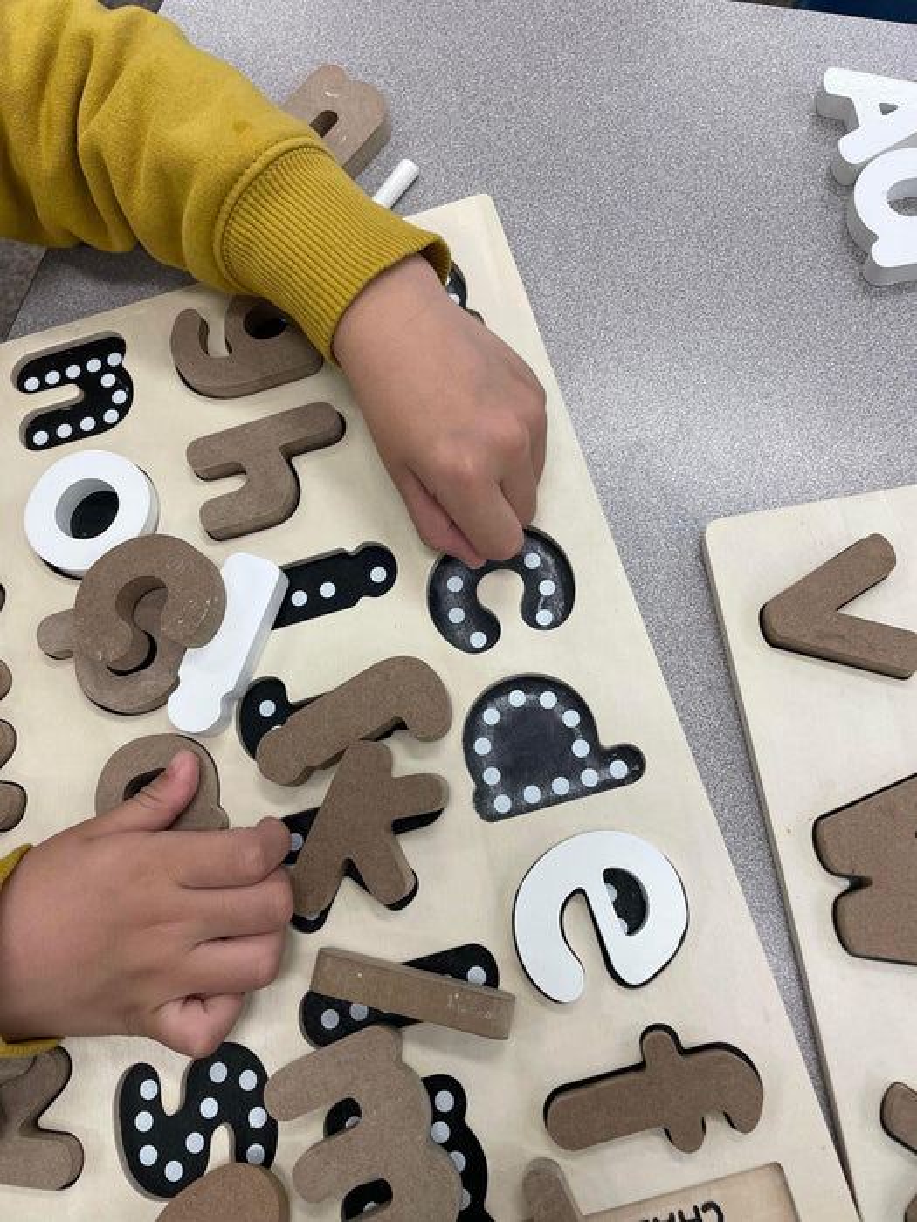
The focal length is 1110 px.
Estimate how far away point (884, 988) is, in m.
0.34
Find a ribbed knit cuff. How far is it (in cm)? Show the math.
Location: (315, 241)
Edges: (226, 220), (448, 269)
Size in pixels = √((448 − 226)² + (269 − 220)²) = 227 px
True size ≈ 7.8 cm
Depth = focal length × true size ÷ size in pixels = 1110 × 7.8 ÷ 227 = 38.1 cm
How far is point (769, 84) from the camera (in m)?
0.43
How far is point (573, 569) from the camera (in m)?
0.38
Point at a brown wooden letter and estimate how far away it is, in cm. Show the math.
Location: (659, 1095)
Edges: (545, 1118), (758, 1077)
Size in pixels = √((758 − 545)² + (1118 − 1077)²) = 217 px
True size ≈ 6.4 cm
Depth = focal length × true size ÷ size in pixels = 1110 × 6.4 ÷ 217 = 32.7 cm
